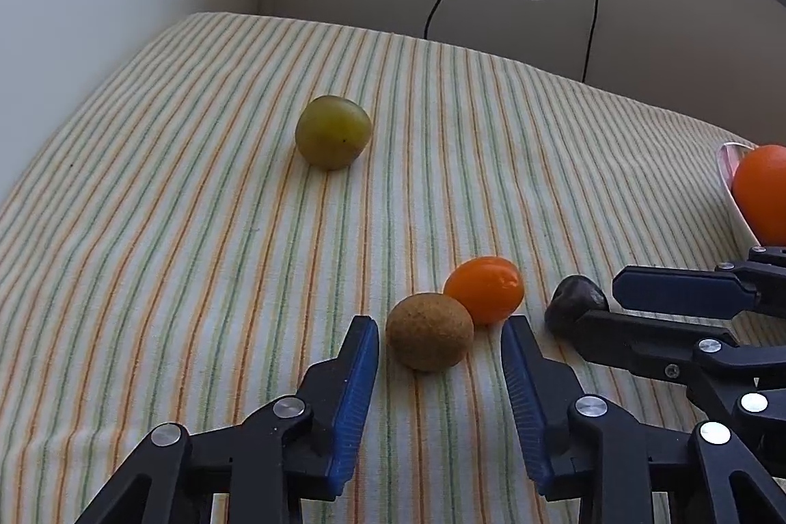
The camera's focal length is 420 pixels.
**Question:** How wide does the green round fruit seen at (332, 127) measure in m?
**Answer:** 0.03 m

